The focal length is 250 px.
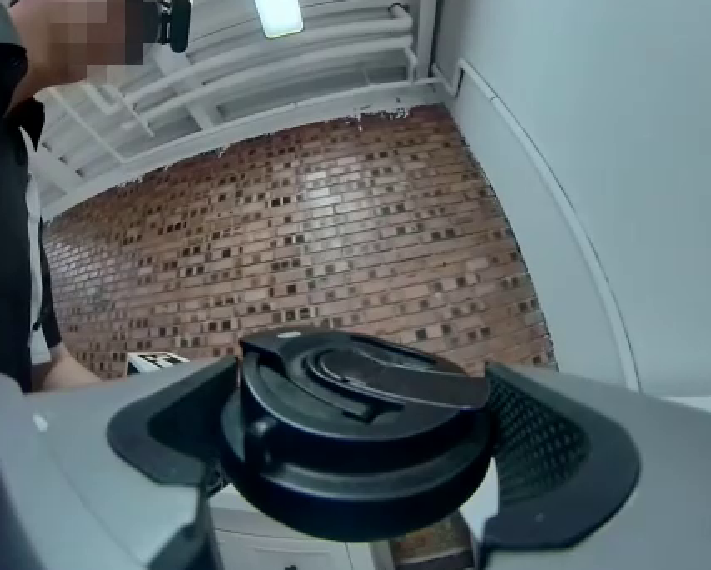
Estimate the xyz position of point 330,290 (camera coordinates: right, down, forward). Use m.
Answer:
(-0.108, 0.026, 1.094)

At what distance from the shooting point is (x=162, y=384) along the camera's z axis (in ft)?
0.245

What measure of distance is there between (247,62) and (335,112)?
0.675m

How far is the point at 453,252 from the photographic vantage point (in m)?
1.078

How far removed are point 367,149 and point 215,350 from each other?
4.198ft

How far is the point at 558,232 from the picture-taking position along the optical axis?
76.1cm

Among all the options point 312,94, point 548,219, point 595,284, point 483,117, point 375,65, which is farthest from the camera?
point 312,94

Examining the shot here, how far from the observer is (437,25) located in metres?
0.989

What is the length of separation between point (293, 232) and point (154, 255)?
0.873 m

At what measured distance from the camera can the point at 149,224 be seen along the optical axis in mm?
1297

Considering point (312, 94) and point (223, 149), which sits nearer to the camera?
point (223, 149)

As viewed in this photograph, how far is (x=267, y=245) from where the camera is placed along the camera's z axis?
1.173 m

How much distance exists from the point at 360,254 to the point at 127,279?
1.389 metres

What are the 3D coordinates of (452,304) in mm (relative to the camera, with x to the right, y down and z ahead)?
(403, 87, 1028)

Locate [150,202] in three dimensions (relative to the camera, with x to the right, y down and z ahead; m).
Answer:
(-1.357, -0.491, 1.340)

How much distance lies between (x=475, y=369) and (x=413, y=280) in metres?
0.443

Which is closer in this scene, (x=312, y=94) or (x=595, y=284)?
(x=595, y=284)

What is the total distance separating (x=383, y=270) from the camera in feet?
3.580

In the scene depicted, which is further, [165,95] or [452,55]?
[165,95]

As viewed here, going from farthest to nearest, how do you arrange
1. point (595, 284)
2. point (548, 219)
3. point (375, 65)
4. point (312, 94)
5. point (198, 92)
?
point (312, 94)
point (375, 65)
point (198, 92)
point (548, 219)
point (595, 284)

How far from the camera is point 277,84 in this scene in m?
1.412

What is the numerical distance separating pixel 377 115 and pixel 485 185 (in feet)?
2.565

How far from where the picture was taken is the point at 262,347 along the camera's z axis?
0.346 ft
